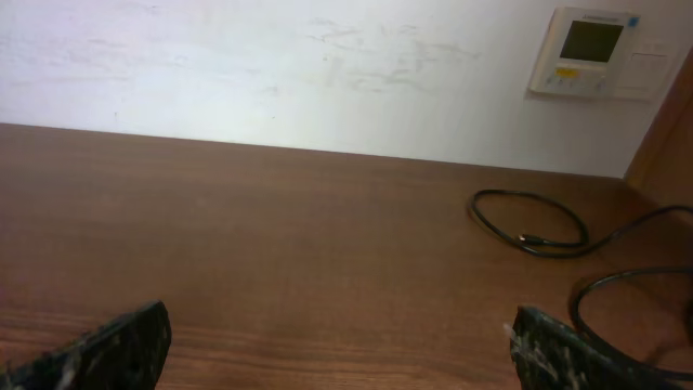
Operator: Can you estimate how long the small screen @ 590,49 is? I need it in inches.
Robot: 3 in
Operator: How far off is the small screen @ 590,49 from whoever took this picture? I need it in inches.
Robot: 21 in
